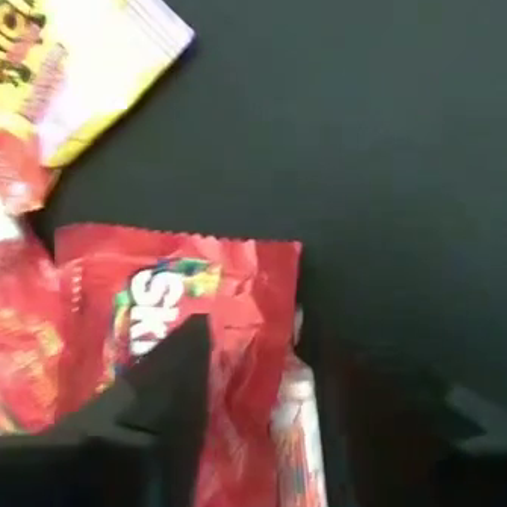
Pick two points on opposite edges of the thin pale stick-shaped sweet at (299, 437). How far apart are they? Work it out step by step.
Real size ~ 1.2 cm
Edge pixels: (275, 440), (320, 436)
Size in pixels = sqrt((320 - 275)**2 + (440 - 436)**2) = 45 px
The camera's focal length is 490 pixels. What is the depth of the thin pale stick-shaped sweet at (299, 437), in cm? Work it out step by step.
Depth = focal length * real size / size in pixels = 490 * 1.2 / 45 = 13.1 cm
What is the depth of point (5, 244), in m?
0.14
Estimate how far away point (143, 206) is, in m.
0.14
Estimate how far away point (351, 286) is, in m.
0.12
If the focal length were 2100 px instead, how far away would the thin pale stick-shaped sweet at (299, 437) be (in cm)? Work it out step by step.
Depth = focal length * real size / size in pixels = 2100 * 1.2 / 45 = 56.0 cm
